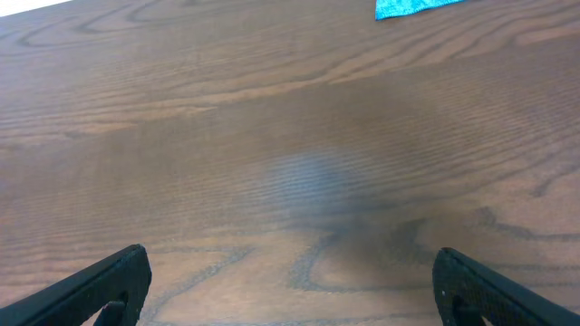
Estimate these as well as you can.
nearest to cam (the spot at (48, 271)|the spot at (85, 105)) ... the spot at (48, 271)
